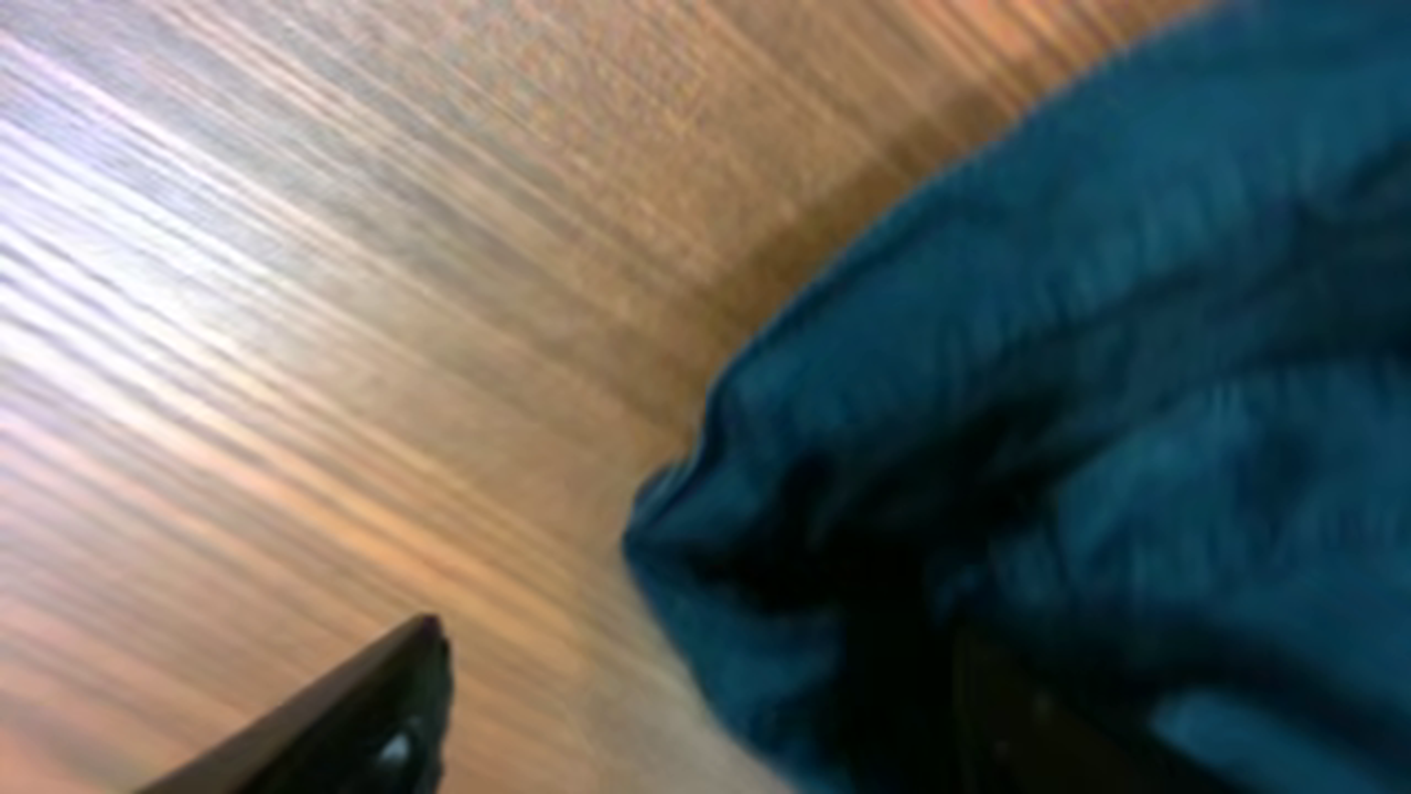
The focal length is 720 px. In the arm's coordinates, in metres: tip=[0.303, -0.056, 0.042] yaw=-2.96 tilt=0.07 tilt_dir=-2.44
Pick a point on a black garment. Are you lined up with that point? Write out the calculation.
Black garment: at (1054, 433)
Spot straight below the gripper: (687, 487)
Gap right in the picture ≈ 0.073 m
Gap up in the picture ≈ 0.006 m
Picture right, in the arm's axes = (cos(yaw), sin(yaw)) = (cos(-2.96), sin(-2.96)) = (-0.984, -0.181)
Picture up, in the arm's axes = (-sin(yaw), cos(yaw)) = (0.181, -0.984)
Move = gap right × picture right + gap up × picture up = 0.073 × (-0.984, -0.181) + 0.006 × (0.181, -0.984) = (-0.071, -0.019) m
New position = tip + move = (0.303, -0.056) + (-0.071, -0.019) = (0.232, -0.075) m
Length of the move = √((-0.071)² + (-0.019)²) = 0.073 m
Lined up (within 0.02 m)? 0.073 ≥ 0.02, so no
